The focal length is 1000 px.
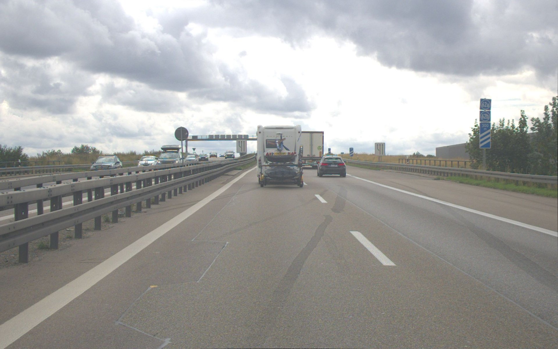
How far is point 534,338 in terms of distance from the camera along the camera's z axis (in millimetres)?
8256

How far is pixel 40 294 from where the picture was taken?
35.1 feet

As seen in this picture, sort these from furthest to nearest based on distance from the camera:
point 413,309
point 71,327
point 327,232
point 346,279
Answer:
point 327,232, point 346,279, point 413,309, point 71,327

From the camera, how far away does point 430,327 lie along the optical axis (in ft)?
28.3

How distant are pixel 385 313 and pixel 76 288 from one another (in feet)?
12.2

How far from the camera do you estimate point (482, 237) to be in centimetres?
1803

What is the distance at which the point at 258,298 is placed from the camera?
1042 centimetres

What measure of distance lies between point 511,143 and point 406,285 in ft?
181

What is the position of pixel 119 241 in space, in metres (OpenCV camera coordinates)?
(-2.72, 1.21, 17.18)

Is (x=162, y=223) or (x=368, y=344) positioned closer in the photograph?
(x=368, y=344)

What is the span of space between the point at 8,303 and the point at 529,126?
58399 mm

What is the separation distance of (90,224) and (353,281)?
725 centimetres

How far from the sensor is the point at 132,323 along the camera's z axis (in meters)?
8.76

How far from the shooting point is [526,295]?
35.5ft

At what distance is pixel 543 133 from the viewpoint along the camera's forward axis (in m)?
60.3

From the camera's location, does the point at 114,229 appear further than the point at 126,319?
Yes

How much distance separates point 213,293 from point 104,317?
1802mm

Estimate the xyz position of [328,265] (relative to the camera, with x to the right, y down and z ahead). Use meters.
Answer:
(0.70, 1.28, 13.54)

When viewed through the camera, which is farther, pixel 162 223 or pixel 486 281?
pixel 162 223

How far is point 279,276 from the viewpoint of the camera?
1227cm

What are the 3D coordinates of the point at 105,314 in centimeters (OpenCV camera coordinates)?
(-162, 135, 940)

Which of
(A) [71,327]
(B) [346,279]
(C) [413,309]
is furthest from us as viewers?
(B) [346,279]

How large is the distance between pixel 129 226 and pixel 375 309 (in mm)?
11504
